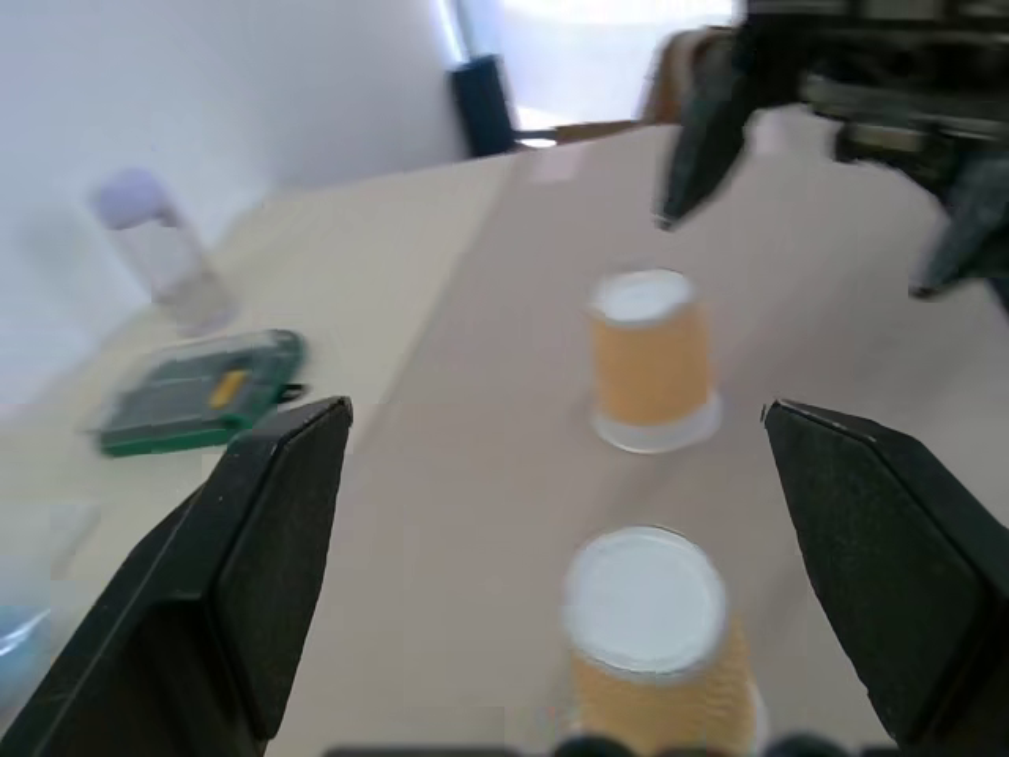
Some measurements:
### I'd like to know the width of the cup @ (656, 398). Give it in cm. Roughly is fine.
6 cm

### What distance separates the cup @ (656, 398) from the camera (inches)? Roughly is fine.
13 in

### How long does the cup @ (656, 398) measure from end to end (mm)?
103 mm

